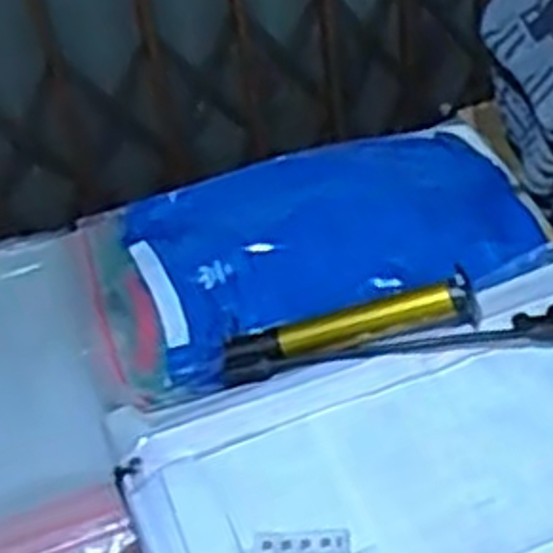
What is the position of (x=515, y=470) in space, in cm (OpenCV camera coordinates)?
(15.7, 12.7, 75.9)

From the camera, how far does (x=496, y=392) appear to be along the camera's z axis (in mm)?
809

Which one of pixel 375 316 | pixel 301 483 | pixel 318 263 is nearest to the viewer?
pixel 301 483

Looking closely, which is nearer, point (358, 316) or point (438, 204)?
point (358, 316)

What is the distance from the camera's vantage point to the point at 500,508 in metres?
0.74

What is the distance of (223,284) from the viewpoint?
3.180ft

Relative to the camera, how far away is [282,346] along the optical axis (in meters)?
0.87

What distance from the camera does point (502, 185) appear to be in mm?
992

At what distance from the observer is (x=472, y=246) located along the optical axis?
37.96 inches

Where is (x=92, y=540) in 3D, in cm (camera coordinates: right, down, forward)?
(-12.8, 18.4, 83.4)

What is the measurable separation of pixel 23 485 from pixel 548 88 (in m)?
0.55

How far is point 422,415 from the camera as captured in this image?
79.6cm

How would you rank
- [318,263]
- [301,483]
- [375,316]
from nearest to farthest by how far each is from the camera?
[301,483] < [375,316] < [318,263]

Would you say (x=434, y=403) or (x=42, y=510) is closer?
(x=434, y=403)

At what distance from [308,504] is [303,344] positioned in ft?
0.47

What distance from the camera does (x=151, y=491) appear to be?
2.573 feet

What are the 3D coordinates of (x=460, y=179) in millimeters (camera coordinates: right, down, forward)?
(160, -84, 999)

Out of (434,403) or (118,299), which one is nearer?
(434,403)

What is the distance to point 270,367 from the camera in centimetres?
85.8

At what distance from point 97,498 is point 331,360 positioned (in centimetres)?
20.0

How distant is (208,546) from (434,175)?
409 mm

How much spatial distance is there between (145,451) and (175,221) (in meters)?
0.29

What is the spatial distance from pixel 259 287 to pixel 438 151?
229mm
